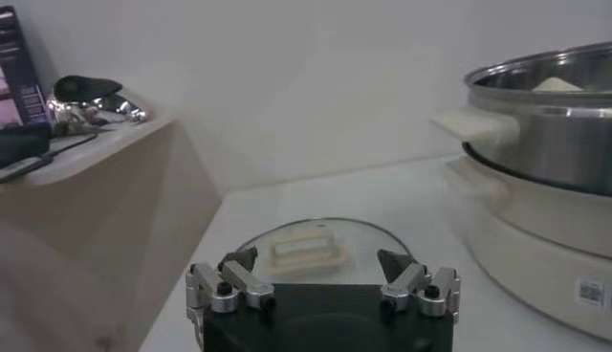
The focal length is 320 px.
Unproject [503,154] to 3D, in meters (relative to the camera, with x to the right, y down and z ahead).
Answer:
(0.176, -0.021, 0.280)

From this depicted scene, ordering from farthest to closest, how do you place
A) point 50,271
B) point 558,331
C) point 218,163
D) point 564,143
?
point 50,271 > point 218,163 > point 558,331 > point 564,143

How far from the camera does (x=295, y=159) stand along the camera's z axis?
71.8 cm

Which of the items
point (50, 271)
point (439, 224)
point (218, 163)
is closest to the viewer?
point (439, 224)

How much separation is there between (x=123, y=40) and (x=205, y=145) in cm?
26.4

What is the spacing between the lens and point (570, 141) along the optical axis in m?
0.226

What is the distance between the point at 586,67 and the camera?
0.383 metres

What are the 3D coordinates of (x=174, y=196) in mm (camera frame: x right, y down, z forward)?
(-324, 47, 764)

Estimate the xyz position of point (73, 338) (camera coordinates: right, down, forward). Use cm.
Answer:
(-71.8, 49.1, 95.3)

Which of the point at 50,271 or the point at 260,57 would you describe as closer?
the point at 260,57

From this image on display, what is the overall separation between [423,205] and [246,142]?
1.305 ft

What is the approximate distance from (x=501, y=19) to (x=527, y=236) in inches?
19.60

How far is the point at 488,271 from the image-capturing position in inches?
14.11

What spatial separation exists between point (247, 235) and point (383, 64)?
42.9 cm

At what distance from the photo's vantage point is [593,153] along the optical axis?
21.8 centimetres

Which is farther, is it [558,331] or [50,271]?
[50,271]

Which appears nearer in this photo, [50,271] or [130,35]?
[130,35]

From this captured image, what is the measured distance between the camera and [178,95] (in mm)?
675

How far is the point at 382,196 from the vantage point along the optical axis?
1.923 ft

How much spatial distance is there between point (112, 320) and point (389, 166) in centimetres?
91.0

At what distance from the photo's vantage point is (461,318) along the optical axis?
32.5cm

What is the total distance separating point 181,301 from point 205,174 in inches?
14.45

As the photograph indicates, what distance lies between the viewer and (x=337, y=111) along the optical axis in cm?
67.6
